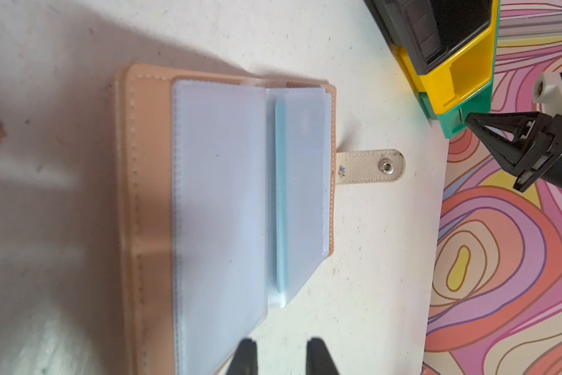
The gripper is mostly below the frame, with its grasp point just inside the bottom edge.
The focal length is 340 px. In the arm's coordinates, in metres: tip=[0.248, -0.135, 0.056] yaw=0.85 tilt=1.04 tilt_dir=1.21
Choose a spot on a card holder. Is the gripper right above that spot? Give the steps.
Card holder: pixel (149, 235)
Spot straight below the gripper: (201, 328)
Offset right in the image ~ -0.019 m
Offset up in the image ~ 0.035 m
Image right, in the arm's axes = (cos(yaw), sin(yaw)) = (cos(0.85), sin(0.85)) = (0.660, 0.751)
Image up, in the arm's axes = (-sin(yaw), cos(yaw)) = (-0.751, 0.660)
Move = offset right * image right + offset up * image up = -0.019 * (0.660, 0.751) + 0.035 * (-0.751, 0.660) = (-0.039, 0.009) m
Goal = tip + move = (0.248, -0.135) + (-0.039, 0.009) = (0.209, -0.126) m
Length of the move = sqrt((-0.039)**2 + 0.009**2) = 0.040 m
Lined up (within 0.02 m)? 0.040 >= 0.02, so no
